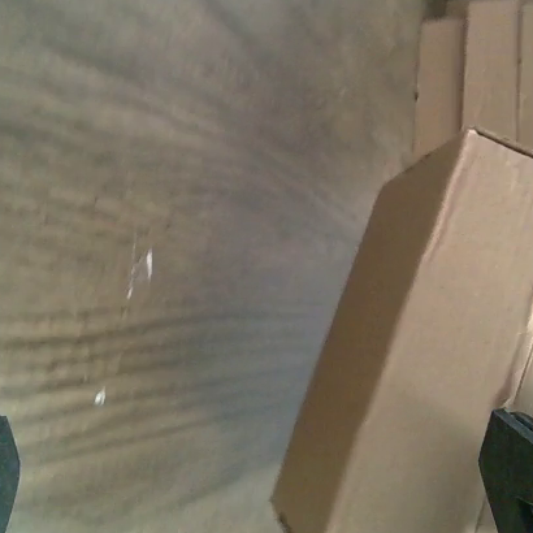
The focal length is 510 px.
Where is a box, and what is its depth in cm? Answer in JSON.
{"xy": [438, 107], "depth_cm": 55.2}
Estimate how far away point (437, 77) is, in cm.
55.3
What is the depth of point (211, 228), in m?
0.279
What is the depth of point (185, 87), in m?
0.257
